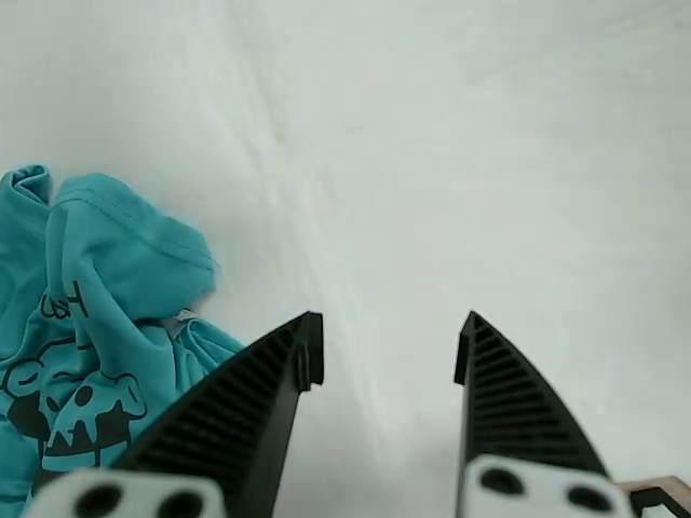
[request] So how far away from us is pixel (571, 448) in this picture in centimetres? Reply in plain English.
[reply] Close to 8.1 cm.
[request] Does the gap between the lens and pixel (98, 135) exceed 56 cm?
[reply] no
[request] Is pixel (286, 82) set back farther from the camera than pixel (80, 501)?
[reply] yes
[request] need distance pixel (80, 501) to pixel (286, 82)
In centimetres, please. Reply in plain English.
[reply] The distance is about 21.5 cm.
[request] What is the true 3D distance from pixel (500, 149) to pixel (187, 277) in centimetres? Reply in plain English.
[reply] About 16.5 cm apart.
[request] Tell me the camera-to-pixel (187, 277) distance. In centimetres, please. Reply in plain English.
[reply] Depth: 24.8 cm.
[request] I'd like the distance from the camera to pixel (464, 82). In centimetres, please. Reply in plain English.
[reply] That's 22.8 cm.
